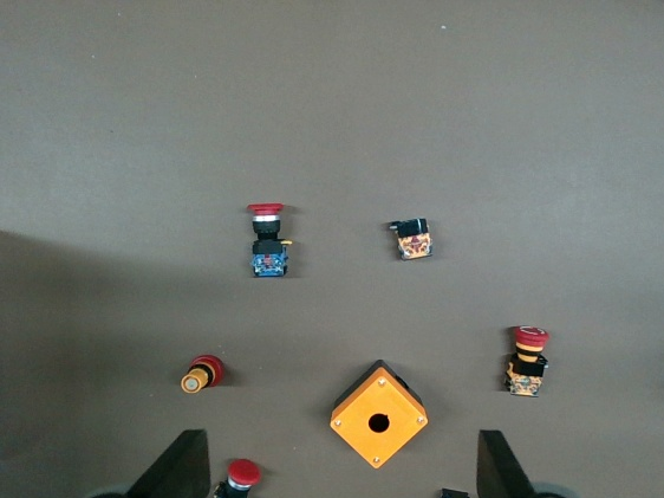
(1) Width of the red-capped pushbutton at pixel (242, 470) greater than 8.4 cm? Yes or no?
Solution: no
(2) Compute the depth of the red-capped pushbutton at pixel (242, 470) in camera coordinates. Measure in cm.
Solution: Somewhere near 52.8 cm.
